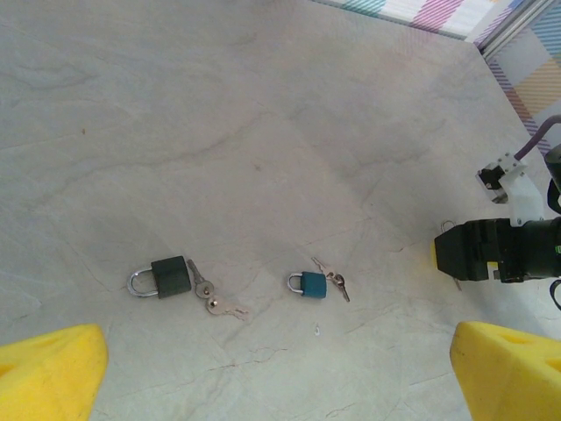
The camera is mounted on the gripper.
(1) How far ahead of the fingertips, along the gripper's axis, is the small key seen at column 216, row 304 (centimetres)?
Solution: About 17.2 cm.
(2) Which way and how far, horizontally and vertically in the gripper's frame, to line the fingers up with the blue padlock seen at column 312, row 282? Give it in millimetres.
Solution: The in-plane displacement from the gripper axis to the blue padlock seen at column 312, row 282 amounts to 37 mm right and 142 mm down.
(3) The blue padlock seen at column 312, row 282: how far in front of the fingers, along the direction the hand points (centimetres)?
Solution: About 21.0 cm along the axis.
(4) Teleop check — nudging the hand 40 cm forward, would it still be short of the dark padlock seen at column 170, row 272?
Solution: no
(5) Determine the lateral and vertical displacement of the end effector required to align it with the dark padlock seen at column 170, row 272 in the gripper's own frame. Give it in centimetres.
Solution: To center the dark padlock seen at column 170, row 272 on the tool axis, the gripper moves 9.0 cm left and 10.4 cm down.
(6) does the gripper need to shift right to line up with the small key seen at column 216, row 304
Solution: no
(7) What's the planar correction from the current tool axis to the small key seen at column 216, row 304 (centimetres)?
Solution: The sideways and vertical offset from the gripper's axis to the small key seen at column 216, row 304 is 5.3 cm left and 13.7 cm down.
